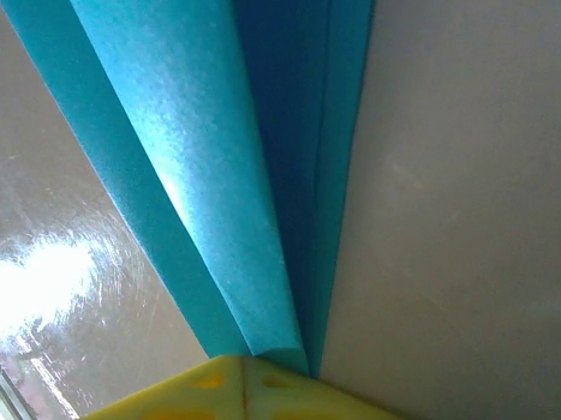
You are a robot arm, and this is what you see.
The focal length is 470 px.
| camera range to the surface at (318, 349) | 8.0 cm |
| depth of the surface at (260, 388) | 7.7 cm |
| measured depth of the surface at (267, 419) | 6.8 cm |
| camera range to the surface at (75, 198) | 11.8 cm |
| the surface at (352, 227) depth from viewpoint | 6.7 cm |
